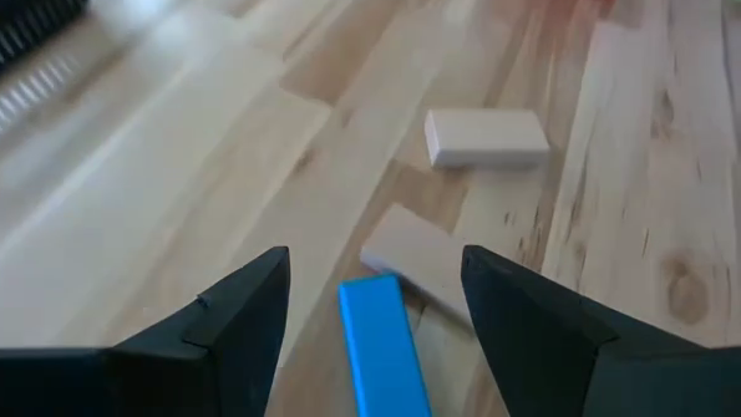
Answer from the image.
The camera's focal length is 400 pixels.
Input: Is moving up or moving down in the wrist cam view what aims the gripper at the blue bar at pixel (380, 345)?
Output: down
Input: What distance is the blue bar at pixel (380, 345) from the camera at? [cm] A rough figure will do.
Output: 16 centimetres
